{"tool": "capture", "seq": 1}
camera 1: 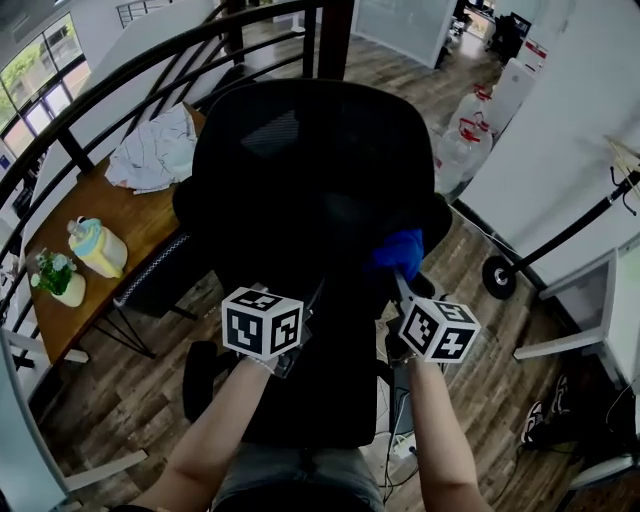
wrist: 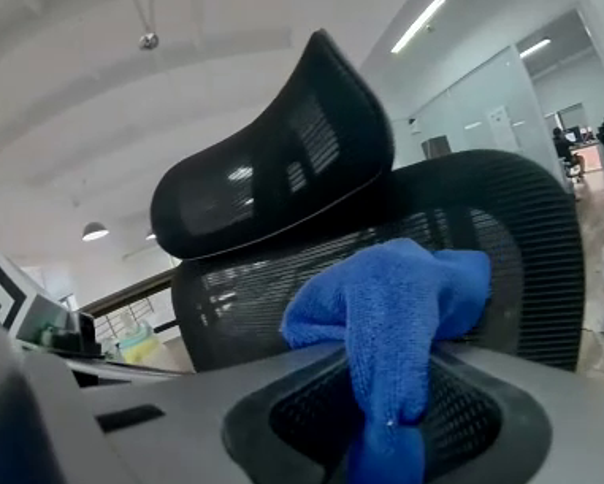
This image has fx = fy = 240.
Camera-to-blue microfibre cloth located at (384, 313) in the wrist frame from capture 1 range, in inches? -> 3.2
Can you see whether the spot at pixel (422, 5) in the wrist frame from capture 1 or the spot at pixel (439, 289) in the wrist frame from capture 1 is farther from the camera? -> spot at pixel (422, 5) in the wrist frame from capture 1
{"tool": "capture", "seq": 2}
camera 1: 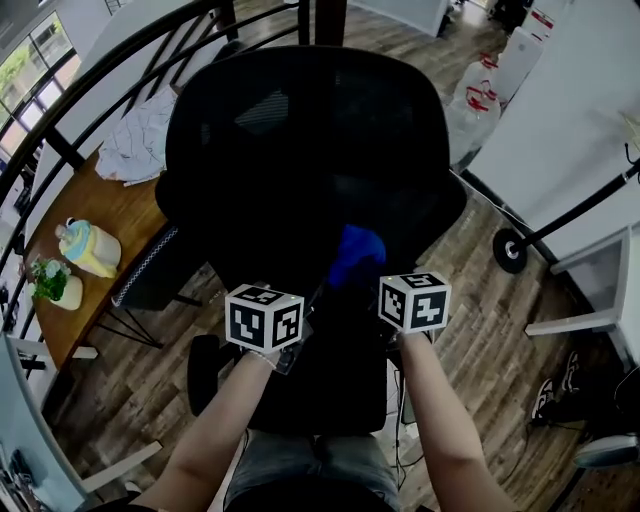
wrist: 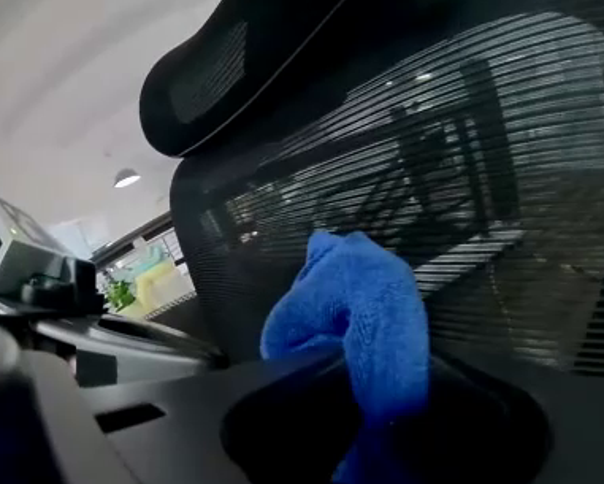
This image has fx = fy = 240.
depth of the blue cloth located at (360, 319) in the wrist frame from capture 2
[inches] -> 3.3
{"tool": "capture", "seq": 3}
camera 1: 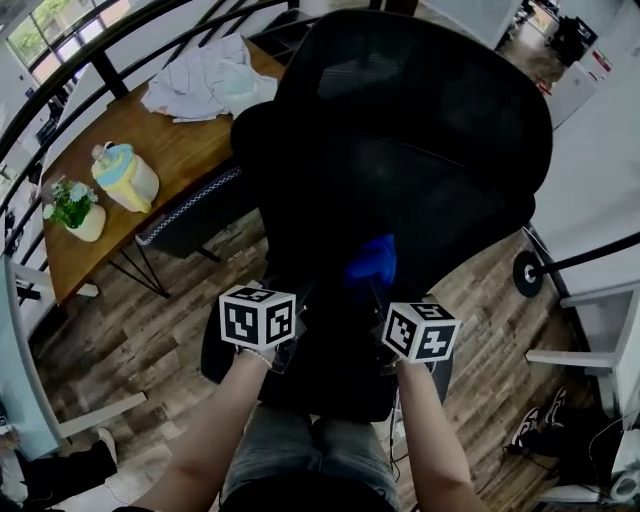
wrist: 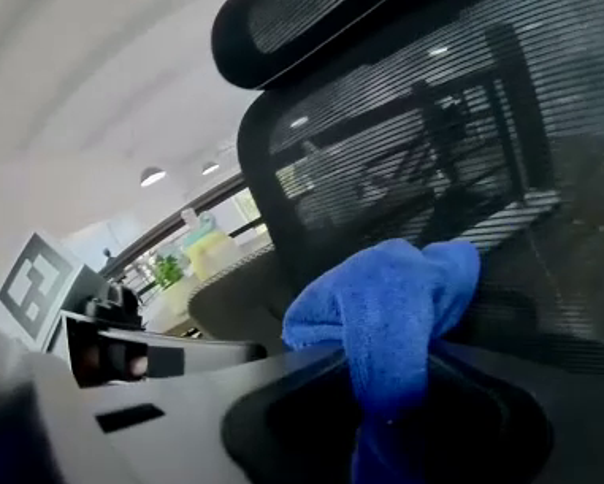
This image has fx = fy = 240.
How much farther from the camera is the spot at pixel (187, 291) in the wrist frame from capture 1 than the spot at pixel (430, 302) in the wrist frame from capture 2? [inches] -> 10.5
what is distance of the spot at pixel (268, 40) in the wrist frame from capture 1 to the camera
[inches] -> 115.7
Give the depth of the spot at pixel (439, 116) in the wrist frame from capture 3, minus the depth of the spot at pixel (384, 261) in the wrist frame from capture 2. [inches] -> 1.8
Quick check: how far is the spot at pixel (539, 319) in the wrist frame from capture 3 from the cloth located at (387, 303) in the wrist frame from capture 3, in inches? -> 5.9
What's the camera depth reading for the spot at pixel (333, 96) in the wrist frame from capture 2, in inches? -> 5.2
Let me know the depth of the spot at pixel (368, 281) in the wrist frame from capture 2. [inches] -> 3.5
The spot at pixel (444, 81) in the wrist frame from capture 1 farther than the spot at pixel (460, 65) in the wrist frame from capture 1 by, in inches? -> 16.1
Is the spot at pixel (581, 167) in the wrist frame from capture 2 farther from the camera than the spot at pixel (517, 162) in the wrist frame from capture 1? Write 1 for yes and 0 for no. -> 0
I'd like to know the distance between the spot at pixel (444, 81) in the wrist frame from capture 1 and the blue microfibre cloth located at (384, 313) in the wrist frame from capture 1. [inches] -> 163.4
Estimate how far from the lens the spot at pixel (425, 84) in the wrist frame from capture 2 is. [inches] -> 3.6
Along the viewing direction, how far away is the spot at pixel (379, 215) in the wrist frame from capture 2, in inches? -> 5.3
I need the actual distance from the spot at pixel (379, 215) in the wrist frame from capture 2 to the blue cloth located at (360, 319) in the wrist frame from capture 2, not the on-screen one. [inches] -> 2.8
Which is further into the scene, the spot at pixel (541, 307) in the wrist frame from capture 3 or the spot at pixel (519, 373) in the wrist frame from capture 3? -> spot at pixel (541, 307) in the wrist frame from capture 3
